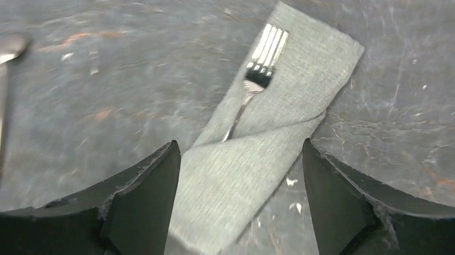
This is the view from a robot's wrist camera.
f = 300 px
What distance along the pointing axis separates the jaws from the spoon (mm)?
Approximately 243 mm
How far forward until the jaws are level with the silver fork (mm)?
Approximately 134 mm
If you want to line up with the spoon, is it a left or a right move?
Left
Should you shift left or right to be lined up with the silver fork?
Right
